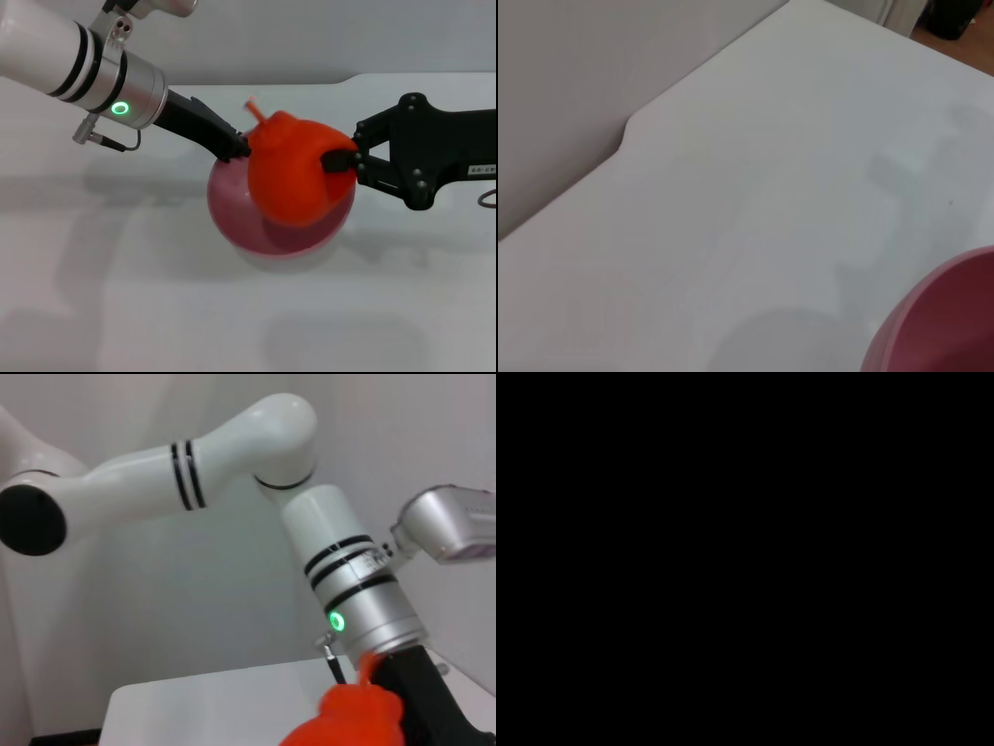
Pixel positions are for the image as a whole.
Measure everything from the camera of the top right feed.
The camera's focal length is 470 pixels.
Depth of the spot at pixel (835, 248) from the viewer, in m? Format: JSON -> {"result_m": 0.389}
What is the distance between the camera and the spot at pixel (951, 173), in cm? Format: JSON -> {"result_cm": 47.2}
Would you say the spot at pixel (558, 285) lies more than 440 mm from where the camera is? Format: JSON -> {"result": false}
